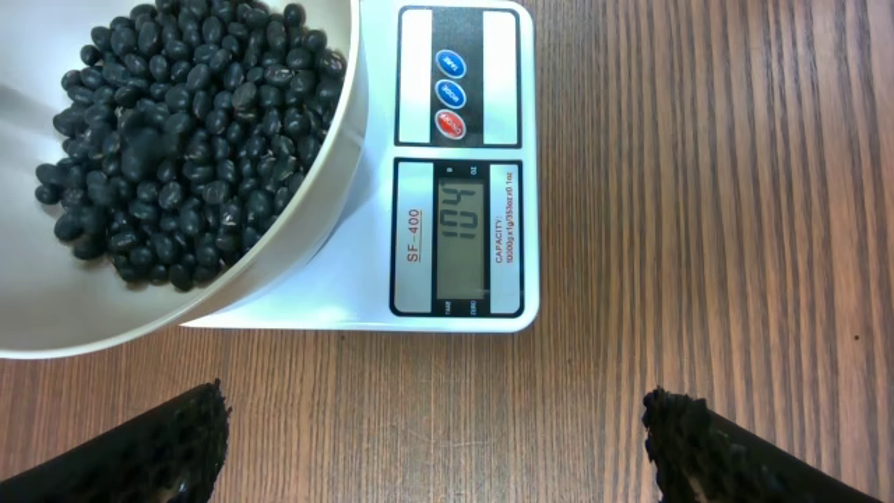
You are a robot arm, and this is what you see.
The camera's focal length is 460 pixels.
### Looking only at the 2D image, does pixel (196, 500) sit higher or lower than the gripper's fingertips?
lower

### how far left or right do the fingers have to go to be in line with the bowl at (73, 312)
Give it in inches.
left: 4.9 in

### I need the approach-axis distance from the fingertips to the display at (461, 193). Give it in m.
0.116 m

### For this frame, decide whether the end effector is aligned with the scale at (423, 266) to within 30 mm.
yes

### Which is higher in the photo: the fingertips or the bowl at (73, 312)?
the bowl at (73, 312)

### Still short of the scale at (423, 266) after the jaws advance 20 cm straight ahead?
no

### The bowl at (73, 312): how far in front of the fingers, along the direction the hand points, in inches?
2.2 in

